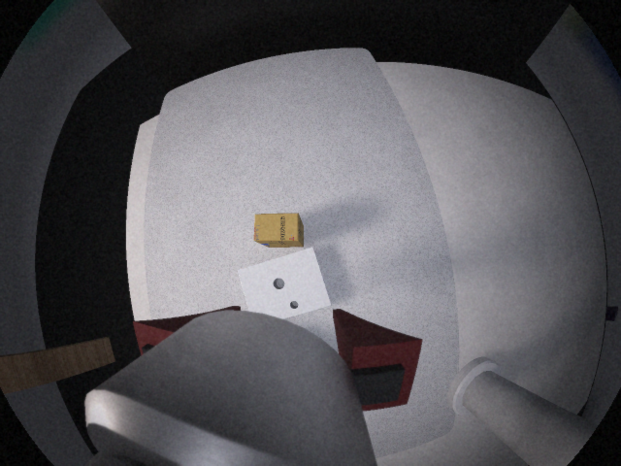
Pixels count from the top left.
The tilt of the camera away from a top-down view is 10°.
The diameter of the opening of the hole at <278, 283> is 12 mm.
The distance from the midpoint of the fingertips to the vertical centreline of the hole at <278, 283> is 25 mm.
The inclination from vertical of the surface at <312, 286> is 90°.
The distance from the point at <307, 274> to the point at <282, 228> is 59 mm.
